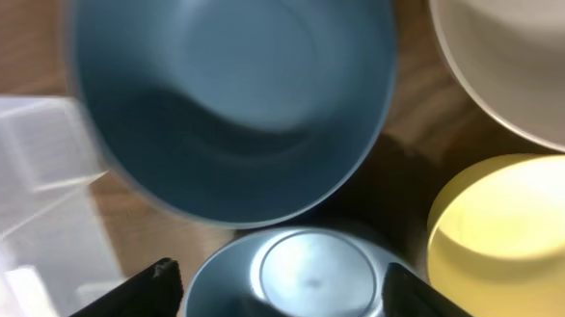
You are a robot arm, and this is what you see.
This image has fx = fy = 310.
Input: The yellow bowl seen at 508,258 is on the left or the right of the end effector?
Output: right
Input: Would the tool's pointing direction hit within 0.7 inches of the blue bowl seen at 234,88?
Output: no
Input: Estimate how much forward motion is left before the fingertips draw level with the yellow bowl seen at 508,258. I need it in inches. A rough figure will do. Just the number.
Output: 4
Input: Forward gap along the gripper's axis between gripper tips and the blue bowl seen at 234,88? I need it in inches. A rough figure will do. Just the number.
Output: 6
